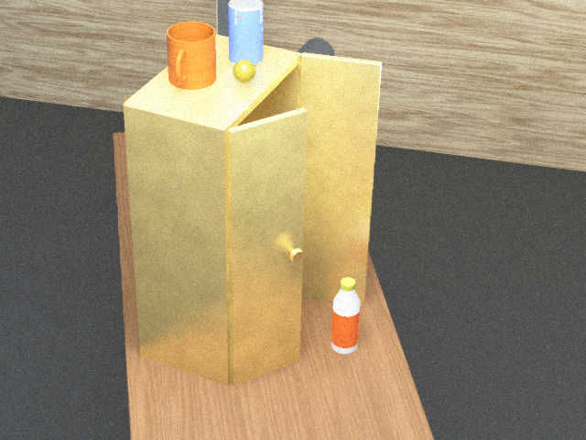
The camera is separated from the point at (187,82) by 2.21 meters.
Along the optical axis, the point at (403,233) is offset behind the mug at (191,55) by 2.37 meters.
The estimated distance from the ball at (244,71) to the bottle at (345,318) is 0.58 meters.
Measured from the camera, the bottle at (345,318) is 2.47 meters away.
